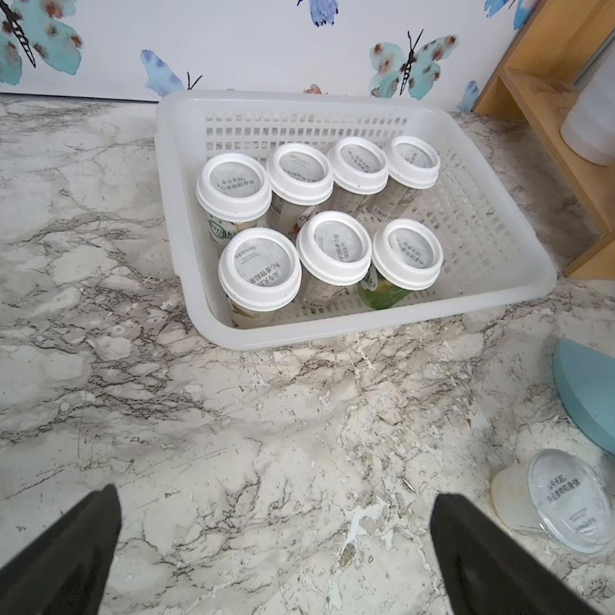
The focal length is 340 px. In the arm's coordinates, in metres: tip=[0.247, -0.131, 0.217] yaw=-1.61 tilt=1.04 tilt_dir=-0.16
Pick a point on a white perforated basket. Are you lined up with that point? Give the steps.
White perforated basket: pixel (500, 270)
Where the gripper would land if lowered straight down: (219, 529)
Error right in the picture ≈ 0.255 m
Error up in the picture ≈ 0.208 m
Picture right, in the arm's axes = (cos(yaw), sin(yaw)) = (cos(-1.61), sin(-1.61)) = (-0.039, -0.999)
Picture up, in the arm's axes = (-sin(yaw), cos(yaw)) = (0.999, -0.039)
Move = error right * picture right + error up * picture up = 0.255 * (-0.039, -0.999) + 0.208 * (0.999, -0.039) = (0.198, -0.263) m
Goal = tip + move = (0.247, -0.131) + (0.198, -0.263) = (0.445, -0.394) m
Distance to move = sqrt(0.198^2 + (-0.263)^2) = 0.329 m
Lined up (within 0.02 m)? 0.329 >= 0.02, so no
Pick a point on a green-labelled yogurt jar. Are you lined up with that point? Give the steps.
Green-labelled yogurt jar: pixel (408, 252)
Where the gripper would land if lowered straight down: (219, 529)
Error right in the picture ≈ 0.153 m
Error up in the picture ≈ 0.209 m
Picture right, in the arm's axes = (cos(yaw), sin(yaw)) = (cos(-1.61), sin(-1.61)) = (-0.039, -0.999)
Picture up, in the arm's axes = (-sin(yaw), cos(yaw)) = (0.999, -0.039)
Move = error right * picture right + error up * picture up = 0.153 * (-0.039, -0.999) + 0.209 * (0.999, -0.039) = (0.203, -0.161) m
Goal = tip + move = (0.247, -0.131) + (0.203, -0.161) = (0.450, -0.292) m
Distance to move = sqrt(0.203^2 + (-0.161)^2) = 0.259 m
Lined up (within 0.02 m)? 0.259 >= 0.02, so no
